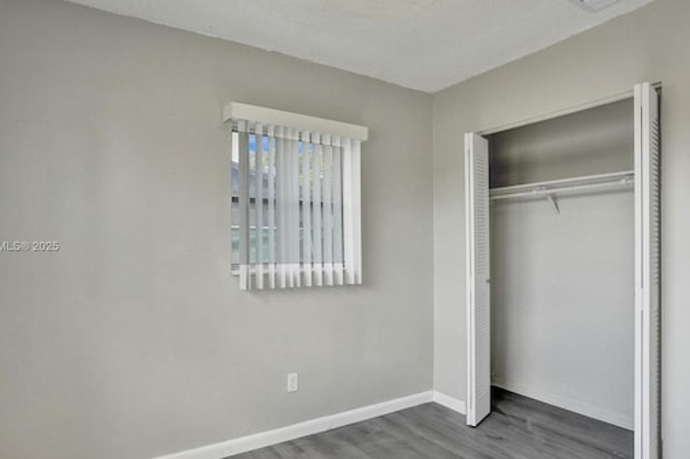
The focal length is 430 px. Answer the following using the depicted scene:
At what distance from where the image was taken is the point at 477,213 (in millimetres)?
3205

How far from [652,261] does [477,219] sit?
3.66ft

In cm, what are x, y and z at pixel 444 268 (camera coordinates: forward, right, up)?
(365, 82, -33)

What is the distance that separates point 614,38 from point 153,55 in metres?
2.68

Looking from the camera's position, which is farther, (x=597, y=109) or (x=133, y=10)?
(x=597, y=109)

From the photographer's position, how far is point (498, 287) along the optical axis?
13.3 ft

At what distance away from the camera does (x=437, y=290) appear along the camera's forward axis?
370 cm

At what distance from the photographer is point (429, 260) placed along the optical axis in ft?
12.2

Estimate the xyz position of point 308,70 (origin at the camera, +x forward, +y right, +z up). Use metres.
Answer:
(3.10, -0.27, 1.12)

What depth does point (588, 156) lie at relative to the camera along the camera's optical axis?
3491 millimetres

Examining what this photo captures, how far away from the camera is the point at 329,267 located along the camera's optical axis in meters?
3.06

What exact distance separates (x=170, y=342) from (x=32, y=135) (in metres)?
1.31

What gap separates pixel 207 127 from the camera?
2638 millimetres

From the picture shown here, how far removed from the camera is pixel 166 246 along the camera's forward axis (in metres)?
2.47

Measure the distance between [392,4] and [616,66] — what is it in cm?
137

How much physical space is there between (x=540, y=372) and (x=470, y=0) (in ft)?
9.65

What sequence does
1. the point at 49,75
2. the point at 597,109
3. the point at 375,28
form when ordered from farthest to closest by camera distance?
the point at 597,109 → the point at 375,28 → the point at 49,75

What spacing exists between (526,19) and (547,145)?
1.40 metres

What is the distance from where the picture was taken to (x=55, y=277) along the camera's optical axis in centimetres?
216

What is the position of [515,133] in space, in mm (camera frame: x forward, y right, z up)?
(3947, 1496, 843)

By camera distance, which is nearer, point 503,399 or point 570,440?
point 570,440

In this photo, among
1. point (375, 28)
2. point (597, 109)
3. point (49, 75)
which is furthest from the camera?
point (597, 109)

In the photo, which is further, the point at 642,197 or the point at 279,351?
the point at 279,351
